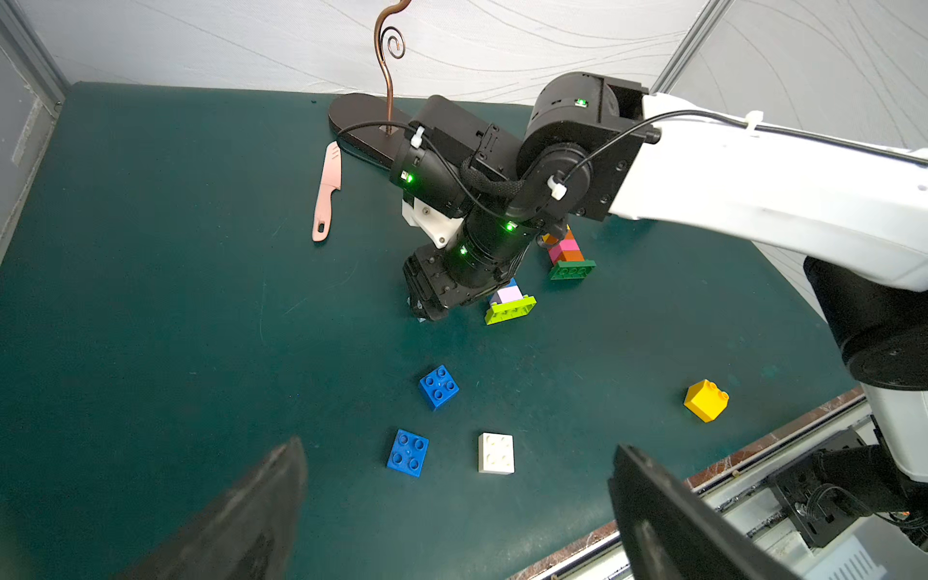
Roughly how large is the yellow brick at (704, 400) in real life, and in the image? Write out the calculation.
True span ~ 4.3 cm
Edge pixels: (694, 413), (717, 386)
Apparent span = sqrt((717 - 694)**2 + (413 - 386)**2) = 35 px
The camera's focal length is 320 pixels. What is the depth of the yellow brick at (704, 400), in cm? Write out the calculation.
Depth = focal length * true span / apparent span = 320 * 4.3 / 35 = 39.3 cm
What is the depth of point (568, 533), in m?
0.32
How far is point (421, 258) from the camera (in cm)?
33.4
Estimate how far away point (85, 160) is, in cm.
41.3
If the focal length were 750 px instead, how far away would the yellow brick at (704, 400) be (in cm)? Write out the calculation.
Depth = focal length * true span / apparent span = 750 * 4.3 / 35 = 92.1 cm
